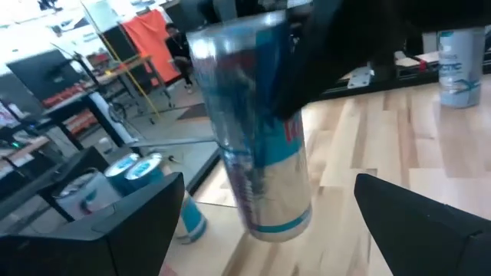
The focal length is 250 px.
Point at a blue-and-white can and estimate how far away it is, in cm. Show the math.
Location: (146, 173)
Opposite edges: (125, 179), (160, 166)
Size in pixels = sqrt((160 - 125)**2 + (179 - 166)**2) = 37 px
Actual size ~ 4.7 cm
Depth = focal length * actual size / size in pixels = 250 * 4.7 / 37 = 31.8 cm
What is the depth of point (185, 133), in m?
3.233
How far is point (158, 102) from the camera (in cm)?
484.3
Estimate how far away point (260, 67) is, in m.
0.110
